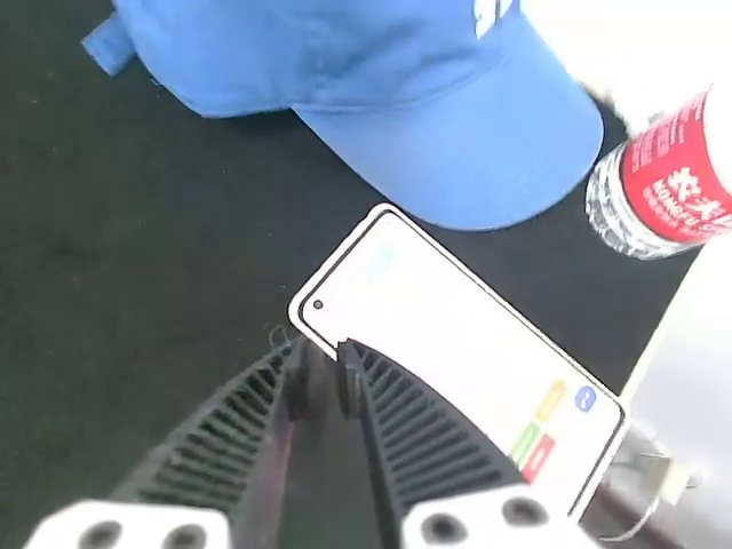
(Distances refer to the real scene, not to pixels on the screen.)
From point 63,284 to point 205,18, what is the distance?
0.123 metres

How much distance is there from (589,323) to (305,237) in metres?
0.149

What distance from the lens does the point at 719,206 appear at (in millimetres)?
216

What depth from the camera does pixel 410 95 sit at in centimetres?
25.0

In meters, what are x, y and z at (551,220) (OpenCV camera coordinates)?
(0.100, -0.025, 0.270)

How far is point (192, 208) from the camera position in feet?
0.770

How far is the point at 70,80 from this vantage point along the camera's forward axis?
23.6 cm

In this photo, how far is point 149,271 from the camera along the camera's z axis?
22.6cm

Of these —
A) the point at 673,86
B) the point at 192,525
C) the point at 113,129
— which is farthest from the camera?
the point at 673,86

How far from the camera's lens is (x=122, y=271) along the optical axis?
0.734ft

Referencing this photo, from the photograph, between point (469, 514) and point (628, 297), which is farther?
point (628, 297)

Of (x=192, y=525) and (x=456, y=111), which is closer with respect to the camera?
(x=192, y=525)

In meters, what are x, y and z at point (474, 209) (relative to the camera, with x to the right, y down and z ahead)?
(0.058, -0.030, 0.260)

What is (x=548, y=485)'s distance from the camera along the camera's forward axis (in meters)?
0.242

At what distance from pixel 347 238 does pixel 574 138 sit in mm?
133

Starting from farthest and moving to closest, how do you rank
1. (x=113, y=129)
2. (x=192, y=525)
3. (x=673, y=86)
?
1. (x=673, y=86)
2. (x=113, y=129)
3. (x=192, y=525)

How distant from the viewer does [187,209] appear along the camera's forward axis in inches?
9.22

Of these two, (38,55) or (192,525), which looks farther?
(38,55)

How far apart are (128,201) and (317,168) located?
0.086m

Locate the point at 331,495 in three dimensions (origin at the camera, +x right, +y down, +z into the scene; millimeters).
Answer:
(-12, 99, 226)

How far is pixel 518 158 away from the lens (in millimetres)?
267

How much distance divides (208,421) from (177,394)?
0.437ft

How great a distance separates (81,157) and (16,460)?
12.7cm
